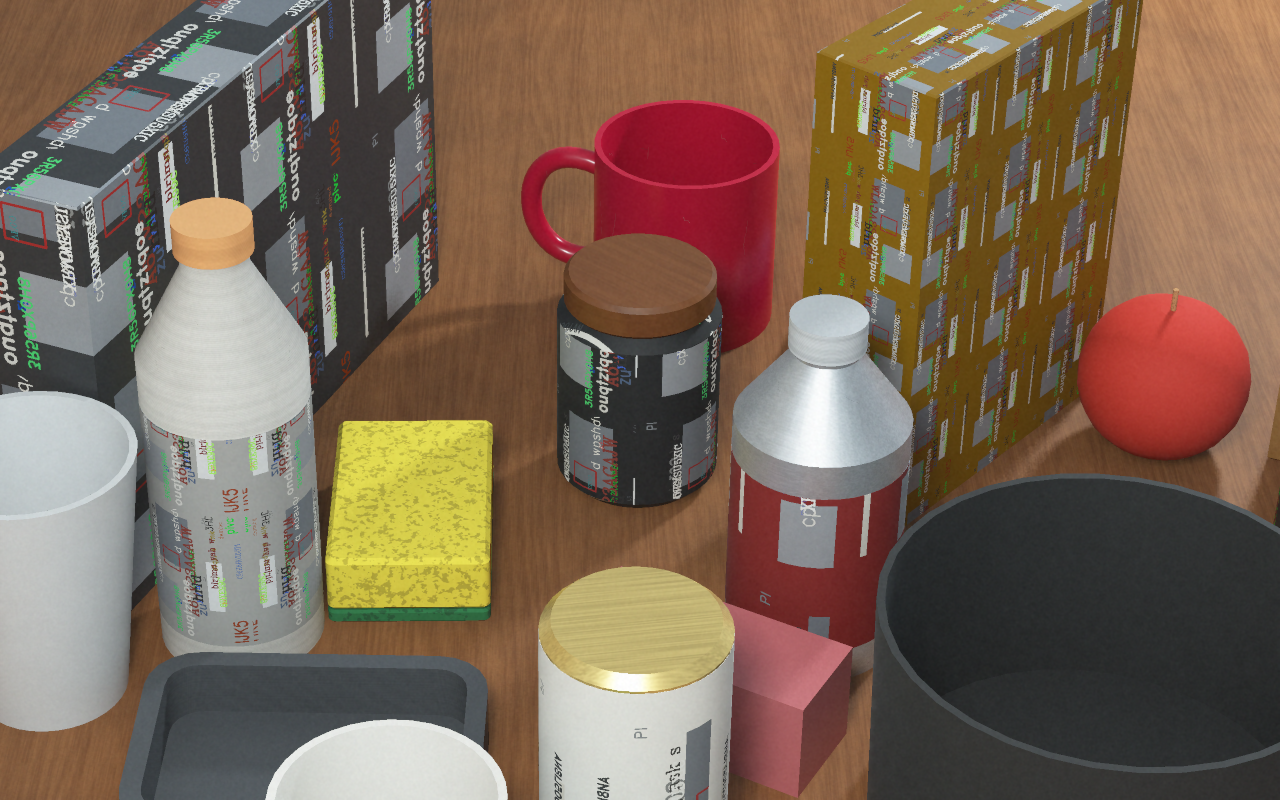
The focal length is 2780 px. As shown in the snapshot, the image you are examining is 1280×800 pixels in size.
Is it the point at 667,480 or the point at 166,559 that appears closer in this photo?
the point at 166,559

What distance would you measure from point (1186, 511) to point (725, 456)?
0.802 ft

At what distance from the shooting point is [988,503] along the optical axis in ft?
3.430

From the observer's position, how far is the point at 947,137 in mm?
1083

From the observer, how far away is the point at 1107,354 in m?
1.198

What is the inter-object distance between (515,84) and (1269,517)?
20.33 inches

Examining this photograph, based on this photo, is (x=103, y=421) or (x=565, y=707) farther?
(x=103, y=421)

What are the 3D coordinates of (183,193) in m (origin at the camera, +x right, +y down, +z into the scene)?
(-0.178, -0.081, 1.085)

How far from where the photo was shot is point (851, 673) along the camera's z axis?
109.8 centimetres

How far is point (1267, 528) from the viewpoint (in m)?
1.026

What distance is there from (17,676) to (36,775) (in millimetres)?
38

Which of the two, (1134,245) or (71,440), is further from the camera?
(1134,245)

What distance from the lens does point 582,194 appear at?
1415 mm

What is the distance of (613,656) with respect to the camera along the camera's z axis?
915 millimetres

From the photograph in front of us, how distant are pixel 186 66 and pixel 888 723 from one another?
1.270 feet

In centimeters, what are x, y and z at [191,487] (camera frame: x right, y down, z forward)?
(-16.8, 3.3, 104.4)

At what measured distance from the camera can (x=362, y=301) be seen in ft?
4.148

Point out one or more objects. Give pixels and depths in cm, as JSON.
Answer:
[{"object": "bottle", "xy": [818, 480], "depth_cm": 104.2}, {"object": "mug", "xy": [679, 211], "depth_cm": 124.7}]
